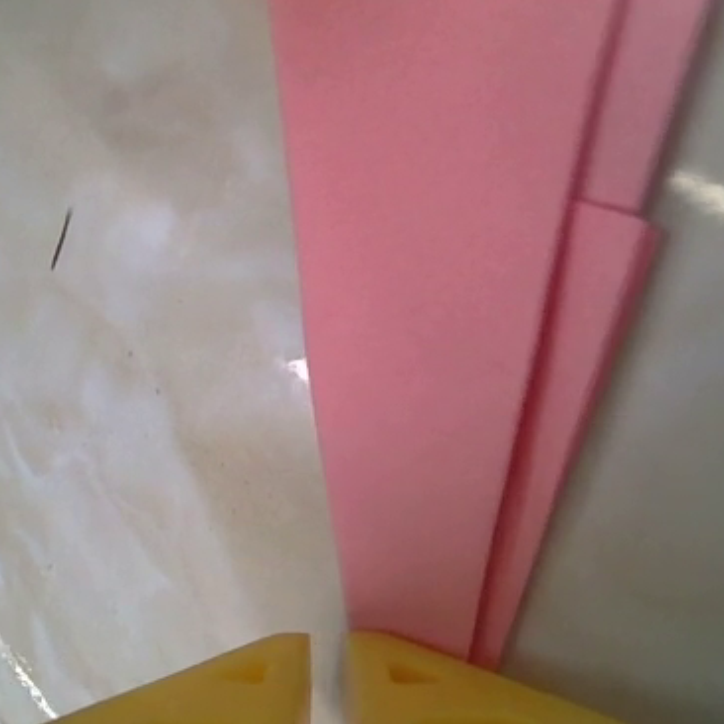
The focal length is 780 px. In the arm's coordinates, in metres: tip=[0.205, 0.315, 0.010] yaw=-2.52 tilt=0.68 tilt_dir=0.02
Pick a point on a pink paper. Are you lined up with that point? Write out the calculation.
Pink paper: at (442, 20)
Going straight down, the gripper lands at: (343, 662)
Error right in the picture ≈ 0.015 m
Error up in the picture ≈ 0.071 m
Picture right, in the arm's axes = (cos(yaw), sin(yaw)) = (cos(-2.52), sin(-2.52)) = (-0.813, -0.582)
Picture up, in the arm's axes = (-sin(yaw), cos(yaw)) = (0.582, -0.813)
Move = error right × picture right + error up × picture up = 0.015 × (-0.813, -0.582) + 0.071 × (0.582, -0.813) = (0.029, -0.066) m
Goal = tip + move = (0.205, 0.315) + (0.029, -0.066) = (0.234, 0.249) m
Length of the move = √(0.029² + (-0.066)²) = 0.072 m
Lined up (within 0.02 m)? 0.072 ≥ 0.02, so no
